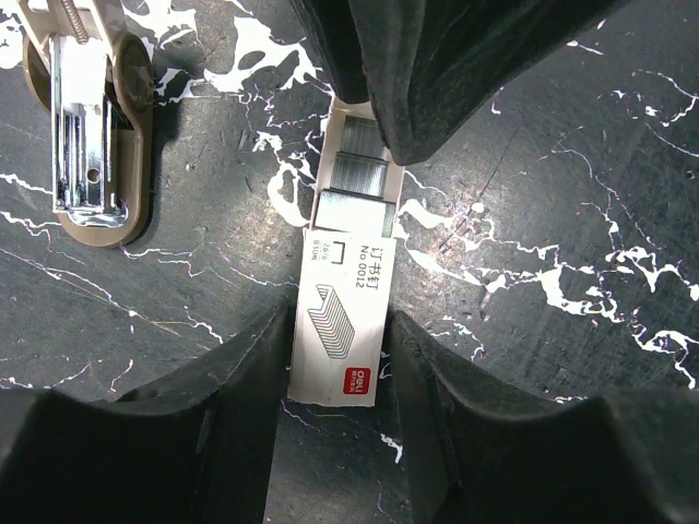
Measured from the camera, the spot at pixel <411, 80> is 7 centimeters away.
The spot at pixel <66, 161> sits 13 centimeters from the camera.
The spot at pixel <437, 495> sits 7 centimeters from the camera.
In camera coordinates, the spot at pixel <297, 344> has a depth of 13 centimeters.
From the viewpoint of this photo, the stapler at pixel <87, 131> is 13 centimeters away.
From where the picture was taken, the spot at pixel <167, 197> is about 15 centimeters away.
